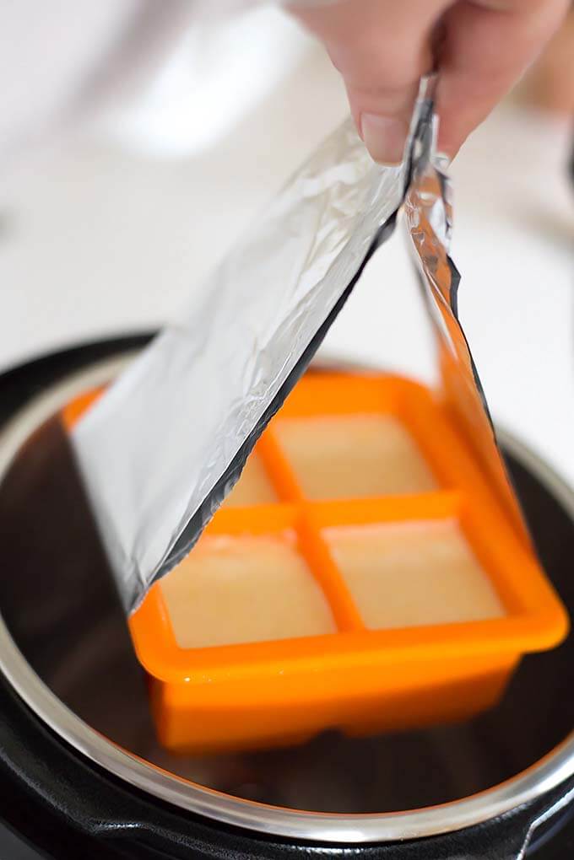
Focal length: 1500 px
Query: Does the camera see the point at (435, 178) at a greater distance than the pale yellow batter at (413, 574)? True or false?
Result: false
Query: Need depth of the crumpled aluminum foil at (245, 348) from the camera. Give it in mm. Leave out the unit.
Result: 462
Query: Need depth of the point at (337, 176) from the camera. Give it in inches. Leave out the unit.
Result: 18.7
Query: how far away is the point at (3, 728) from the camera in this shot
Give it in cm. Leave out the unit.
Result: 40.9
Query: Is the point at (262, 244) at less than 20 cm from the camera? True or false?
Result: false
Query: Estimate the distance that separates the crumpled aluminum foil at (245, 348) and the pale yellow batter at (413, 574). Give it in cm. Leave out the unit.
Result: 9.0
